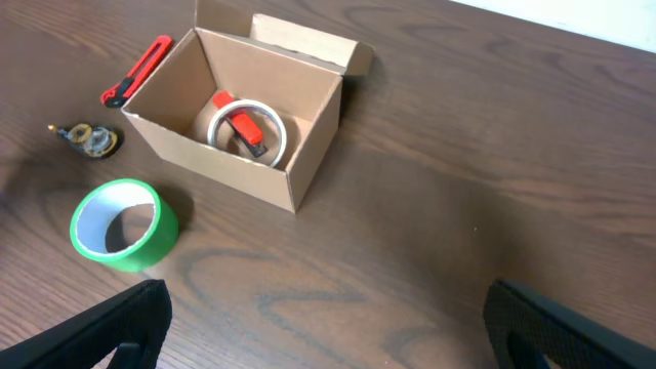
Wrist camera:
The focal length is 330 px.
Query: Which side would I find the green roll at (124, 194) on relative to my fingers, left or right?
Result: left
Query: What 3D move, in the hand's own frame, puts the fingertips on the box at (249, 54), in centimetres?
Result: left: 9.2 cm; up: 4.6 cm; forward: 34.8 cm
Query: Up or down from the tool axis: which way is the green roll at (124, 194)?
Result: down
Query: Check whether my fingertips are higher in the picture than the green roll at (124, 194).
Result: no
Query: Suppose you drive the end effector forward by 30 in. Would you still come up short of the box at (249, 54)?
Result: no
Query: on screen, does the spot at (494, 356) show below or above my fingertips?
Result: below
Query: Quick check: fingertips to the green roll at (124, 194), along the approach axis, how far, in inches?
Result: 10.2 in
